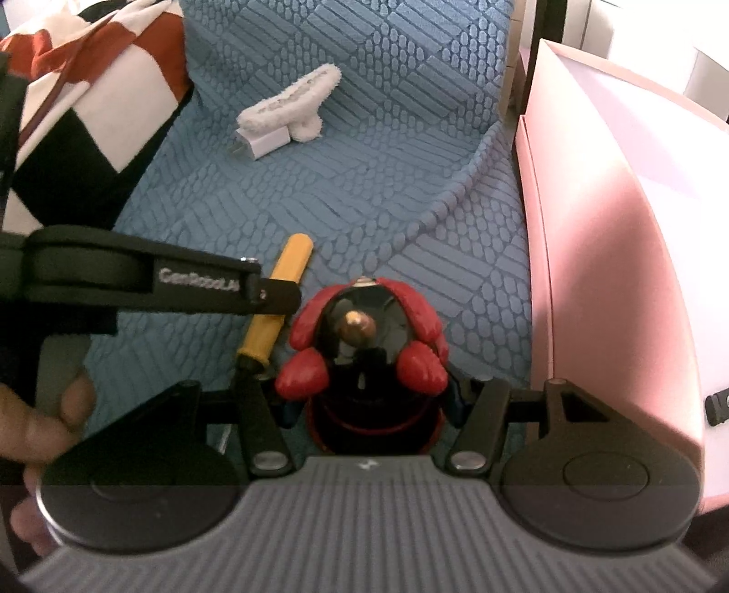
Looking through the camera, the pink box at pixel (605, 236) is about 113mm away.
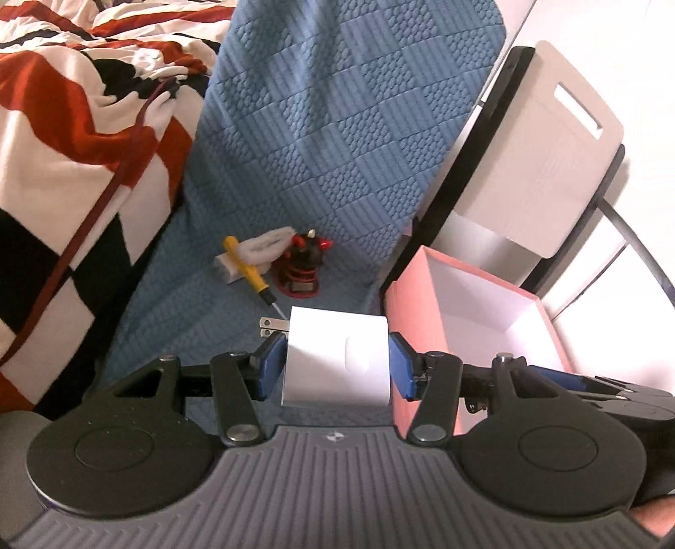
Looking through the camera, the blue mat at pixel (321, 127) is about 421mm away.
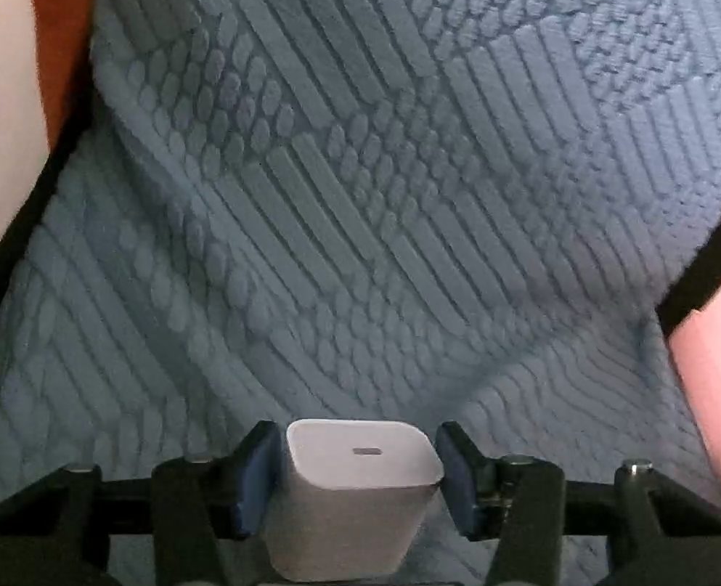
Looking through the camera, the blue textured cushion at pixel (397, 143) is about 260mm away.
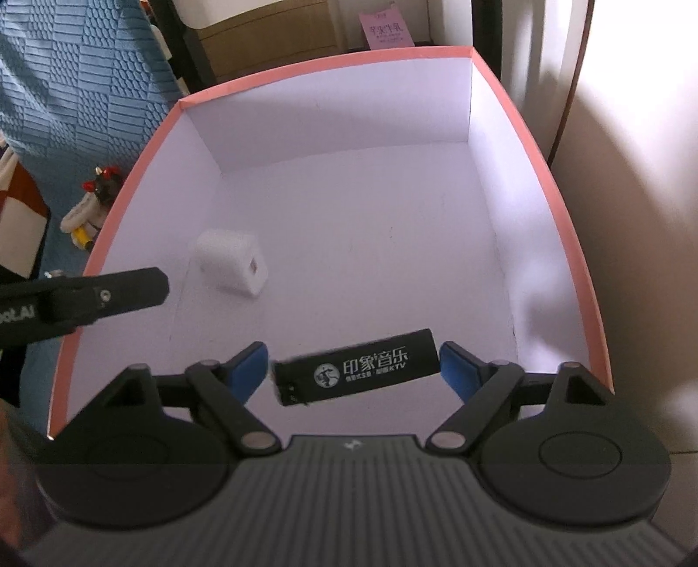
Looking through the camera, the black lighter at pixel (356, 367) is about 121mm away.
